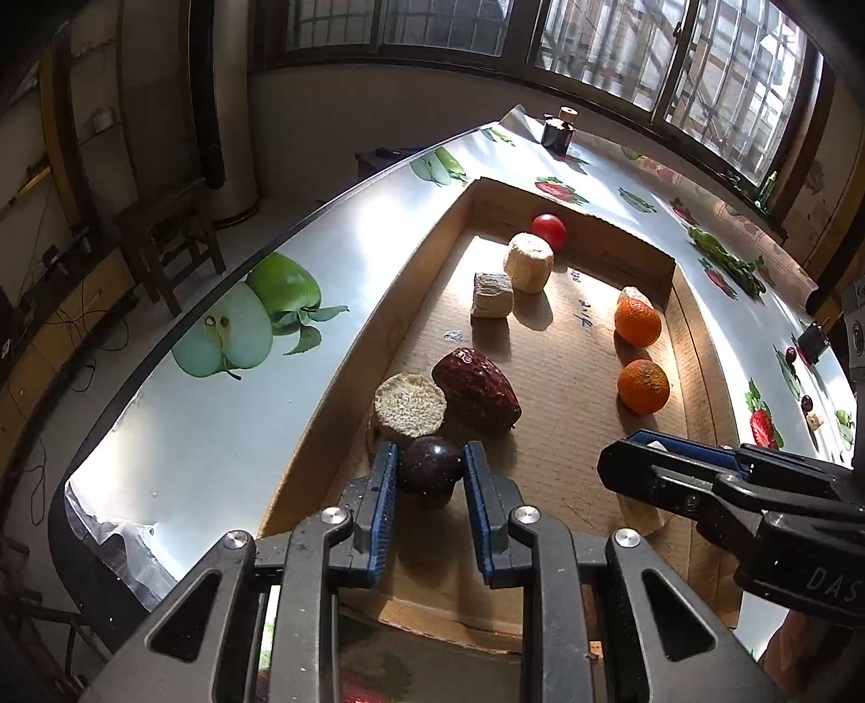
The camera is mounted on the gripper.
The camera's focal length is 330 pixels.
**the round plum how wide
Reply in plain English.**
Best guess: 0.9 inches.

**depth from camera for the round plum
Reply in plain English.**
About 4.2 inches from the camera.

